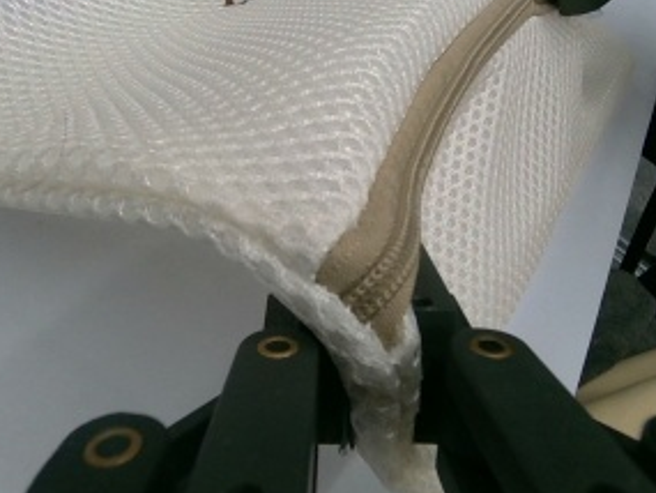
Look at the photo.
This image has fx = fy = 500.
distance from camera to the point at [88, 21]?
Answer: approx. 6.1 in
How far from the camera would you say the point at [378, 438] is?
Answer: approx. 3.3 in
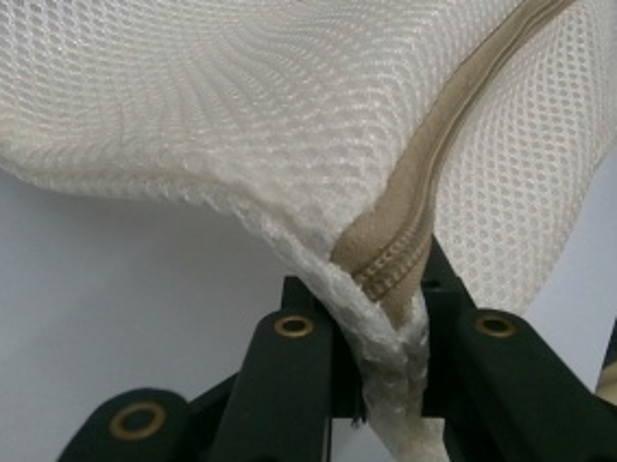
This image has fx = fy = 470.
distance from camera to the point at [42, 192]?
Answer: approx. 5.4 in
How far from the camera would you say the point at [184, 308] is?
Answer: approx. 5.2 in
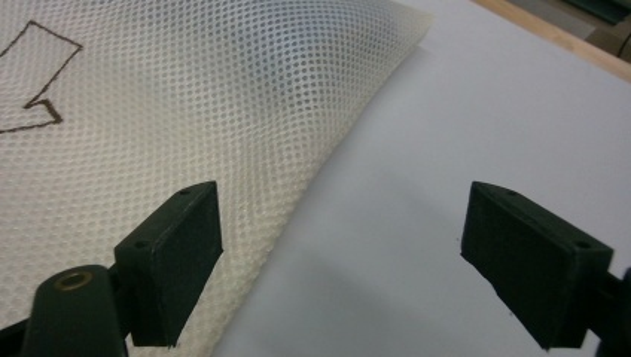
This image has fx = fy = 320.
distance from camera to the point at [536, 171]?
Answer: approx. 7.9 in
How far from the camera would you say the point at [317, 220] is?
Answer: approx. 5.9 in
